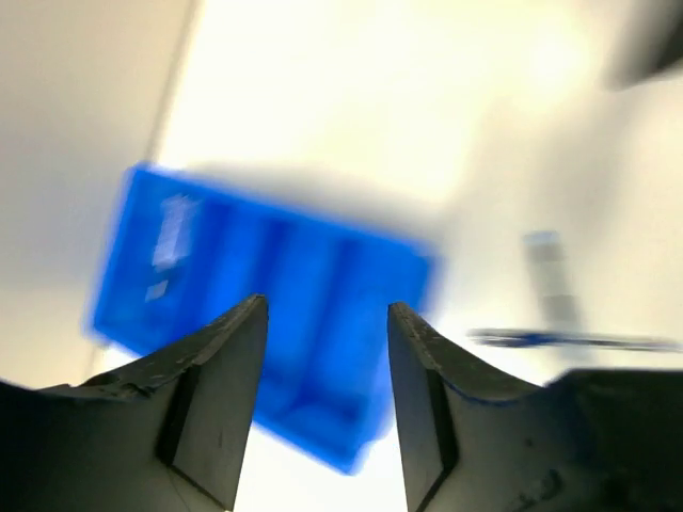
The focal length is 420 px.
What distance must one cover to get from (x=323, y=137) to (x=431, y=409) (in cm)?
41.9

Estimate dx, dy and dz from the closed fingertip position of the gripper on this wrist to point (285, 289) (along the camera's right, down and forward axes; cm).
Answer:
(-5.5, 1.6, 30.8)

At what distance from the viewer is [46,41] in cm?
40.3

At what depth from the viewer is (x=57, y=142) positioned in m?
0.441

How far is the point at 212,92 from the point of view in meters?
0.523

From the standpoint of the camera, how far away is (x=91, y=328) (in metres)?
0.455

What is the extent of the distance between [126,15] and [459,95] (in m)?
0.381

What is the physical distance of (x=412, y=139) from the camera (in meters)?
0.423

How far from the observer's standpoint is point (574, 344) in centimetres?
35.4

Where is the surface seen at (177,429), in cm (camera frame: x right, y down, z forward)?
(-2.9, 3.0, 7.3)

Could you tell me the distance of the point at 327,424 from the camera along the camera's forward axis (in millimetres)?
393

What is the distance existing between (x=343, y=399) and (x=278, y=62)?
1.271 ft

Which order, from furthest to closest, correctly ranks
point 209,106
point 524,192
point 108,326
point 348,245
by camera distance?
1. point 209,106
2. point 108,326
3. point 348,245
4. point 524,192

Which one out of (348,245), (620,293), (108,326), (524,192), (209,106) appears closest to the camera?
(620,293)

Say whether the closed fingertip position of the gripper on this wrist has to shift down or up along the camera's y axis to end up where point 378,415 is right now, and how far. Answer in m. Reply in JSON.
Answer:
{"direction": "down", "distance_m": 0.113}

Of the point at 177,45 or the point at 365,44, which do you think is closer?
the point at 365,44

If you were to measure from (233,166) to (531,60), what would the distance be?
1.105ft

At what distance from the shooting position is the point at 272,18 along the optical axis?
498mm

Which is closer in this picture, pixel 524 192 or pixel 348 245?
pixel 524 192

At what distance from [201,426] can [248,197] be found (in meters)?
0.334

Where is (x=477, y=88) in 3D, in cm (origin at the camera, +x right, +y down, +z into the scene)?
(13.1, -16.6, 40.1)

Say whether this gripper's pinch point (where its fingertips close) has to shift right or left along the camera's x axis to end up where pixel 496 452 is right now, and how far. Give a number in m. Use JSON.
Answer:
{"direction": "right", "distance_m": 0.026}

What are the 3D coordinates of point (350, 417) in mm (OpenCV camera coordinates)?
(9, 157, 416)

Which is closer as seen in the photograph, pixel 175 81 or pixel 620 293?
pixel 620 293

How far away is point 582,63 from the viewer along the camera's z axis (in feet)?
1.208

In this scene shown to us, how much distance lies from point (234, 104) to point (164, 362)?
48.3 centimetres

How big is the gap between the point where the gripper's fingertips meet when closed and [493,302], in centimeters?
27.4
